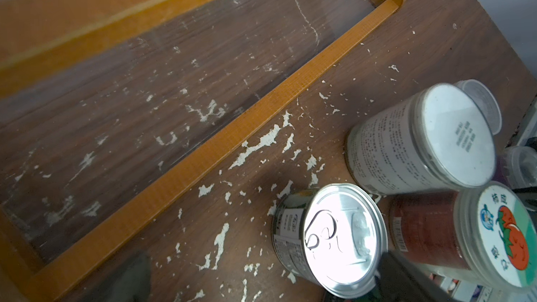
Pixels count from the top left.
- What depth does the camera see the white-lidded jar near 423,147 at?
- 19.0 cm
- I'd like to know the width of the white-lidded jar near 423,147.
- 8.1 cm
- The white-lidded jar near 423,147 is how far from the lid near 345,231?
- 8.8 cm
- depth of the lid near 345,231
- 18.3 cm
